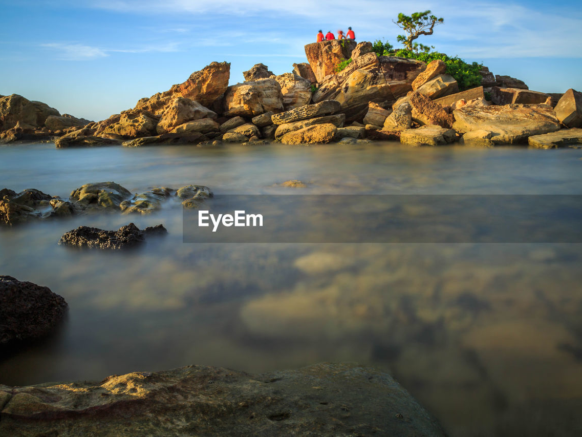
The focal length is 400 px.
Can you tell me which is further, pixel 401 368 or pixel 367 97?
pixel 367 97

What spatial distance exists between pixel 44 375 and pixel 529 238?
474cm

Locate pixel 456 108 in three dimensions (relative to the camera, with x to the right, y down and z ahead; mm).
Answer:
(6886, -4591, 16696)

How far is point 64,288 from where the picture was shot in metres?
3.37

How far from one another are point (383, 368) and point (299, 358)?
50cm

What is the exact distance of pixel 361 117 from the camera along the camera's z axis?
64.6 ft

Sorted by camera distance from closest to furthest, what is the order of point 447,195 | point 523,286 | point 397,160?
point 523,286 → point 447,195 → point 397,160

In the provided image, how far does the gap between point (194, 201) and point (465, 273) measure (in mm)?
4193

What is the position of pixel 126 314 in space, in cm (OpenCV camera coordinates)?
(-123, 71, 293)

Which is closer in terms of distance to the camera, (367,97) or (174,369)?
(174,369)

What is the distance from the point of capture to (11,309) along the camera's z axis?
2.52m

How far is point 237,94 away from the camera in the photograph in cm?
1863

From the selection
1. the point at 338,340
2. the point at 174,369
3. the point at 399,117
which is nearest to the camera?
the point at 174,369

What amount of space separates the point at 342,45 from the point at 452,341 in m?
31.7

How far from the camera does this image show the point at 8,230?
4.93 m

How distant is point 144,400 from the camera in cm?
147

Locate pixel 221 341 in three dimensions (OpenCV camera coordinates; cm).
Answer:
(-46, 81, 261)

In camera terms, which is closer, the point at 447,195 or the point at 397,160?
the point at 447,195

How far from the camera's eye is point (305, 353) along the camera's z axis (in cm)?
247

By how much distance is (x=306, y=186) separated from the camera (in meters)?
7.80

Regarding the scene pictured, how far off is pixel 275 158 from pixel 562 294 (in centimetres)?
1012

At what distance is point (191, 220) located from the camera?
547 cm

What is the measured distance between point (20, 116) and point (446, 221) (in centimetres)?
3069
